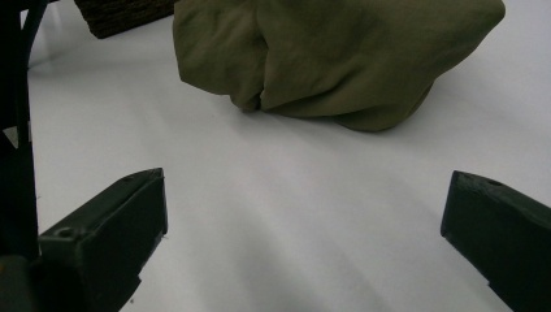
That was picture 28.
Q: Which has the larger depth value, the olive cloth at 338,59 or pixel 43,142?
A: pixel 43,142
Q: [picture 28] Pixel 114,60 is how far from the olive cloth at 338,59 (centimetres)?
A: 26.0 centimetres
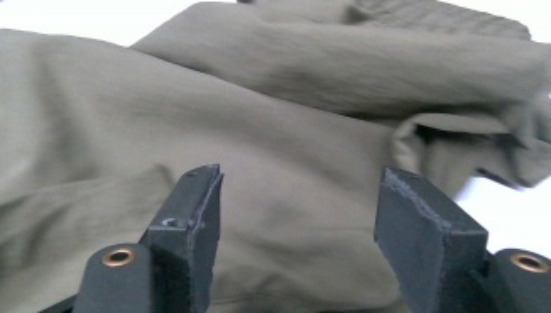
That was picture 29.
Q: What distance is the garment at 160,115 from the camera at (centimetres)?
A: 18.6 centimetres
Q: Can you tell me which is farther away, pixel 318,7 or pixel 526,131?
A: pixel 318,7
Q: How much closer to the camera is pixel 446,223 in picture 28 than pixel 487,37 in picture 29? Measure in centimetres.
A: 7.0 centimetres
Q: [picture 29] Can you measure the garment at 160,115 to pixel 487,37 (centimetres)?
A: 15.2 centimetres
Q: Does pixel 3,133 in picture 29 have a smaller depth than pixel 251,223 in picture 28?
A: no
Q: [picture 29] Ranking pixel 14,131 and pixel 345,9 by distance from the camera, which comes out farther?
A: pixel 345,9
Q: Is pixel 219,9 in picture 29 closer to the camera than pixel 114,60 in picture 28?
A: yes
